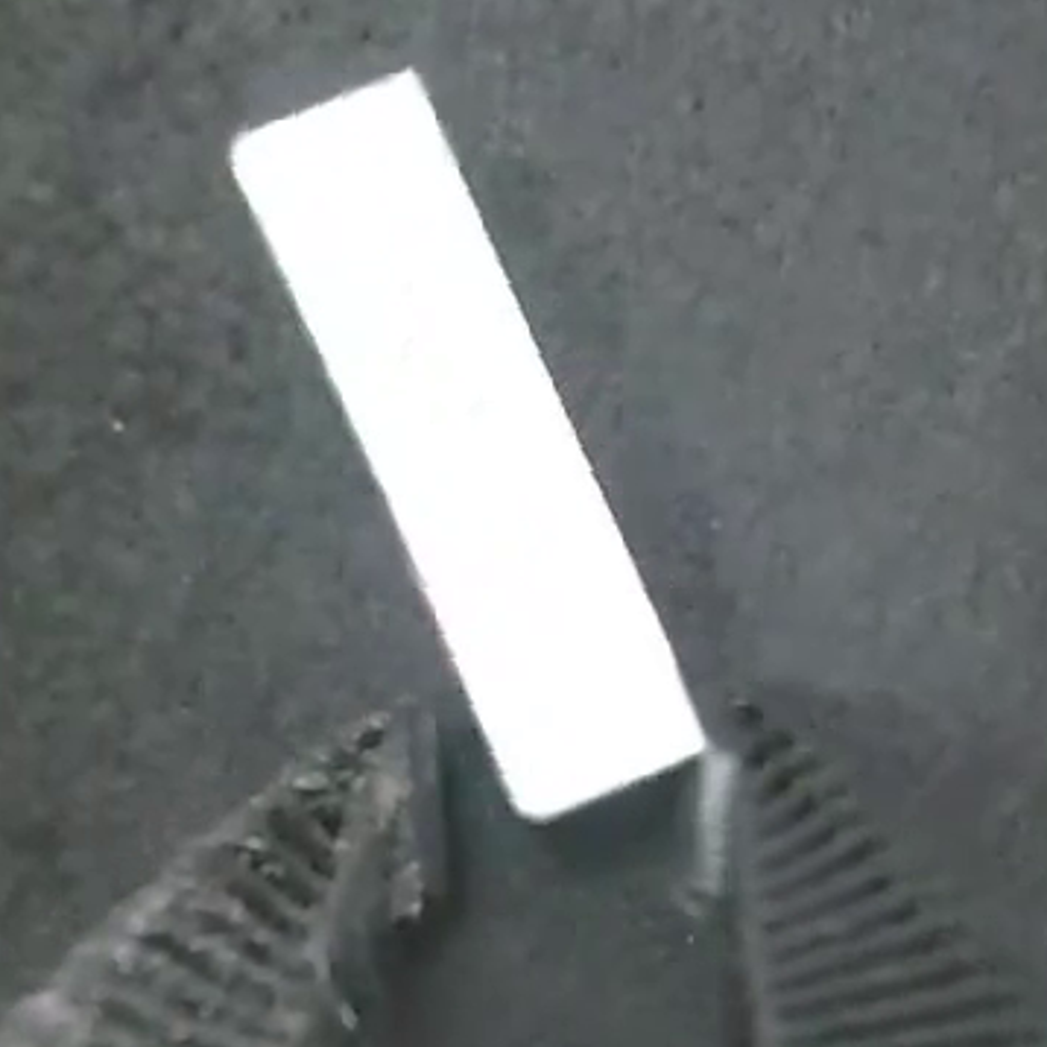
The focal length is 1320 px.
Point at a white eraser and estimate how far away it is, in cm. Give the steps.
Pixel: (460, 443)
Endpoints: (317, 105), (618, 787)
Size in the image = √((618 − 317)² + (787 − 105)²) = 745 px
Physical size ≈ 7.5 cm
Distance = focal length × physical size ÷ size in the image = 1320 × 7.5 ÷ 745 = 13.3 cm
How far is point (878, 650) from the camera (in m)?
0.143
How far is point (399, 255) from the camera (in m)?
0.135
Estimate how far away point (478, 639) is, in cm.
13.2
